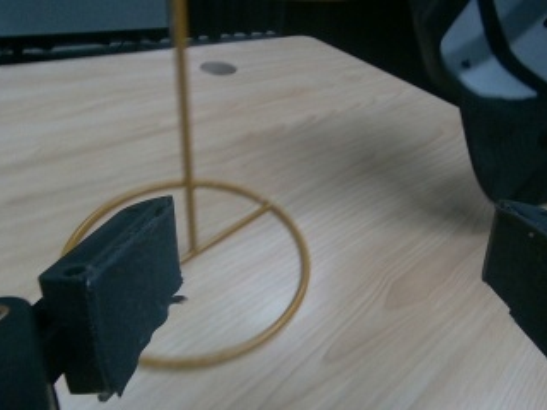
Could you estimate how far pixel (258, 250) is from the camera? Tell me briefly. 26.7 cm from the camera.
Say the depth of pixel (383, 327). Tell me briefly. Maybe 22.8 cm.
Does the camera see pixel (294, 269) from a shorter distance than pixel (334, 79)? (yes/no) yes
Looking at this photo, what's the depth of pixel (159, 156)? Tell me briefly. Looks like 34.2 cm.
From this vantage point, how far off is pixel (284, 176)? Tell me briefly. Roughly 34.1 cm from the viewpoint.
Estimate, in the real 3D scene, the distance from pixel (284, 176) to pixel (294, 269). Tell me briefly. Straight line: 10.9 cm.
For this image, determine the depth of pixel (50, 158). Tell me briefly. Depth: 32.3 cm.
Using depth, how far is pixel (159, 156) from pixel (334, 79)? Tell me briefly. approx 31.5 cm
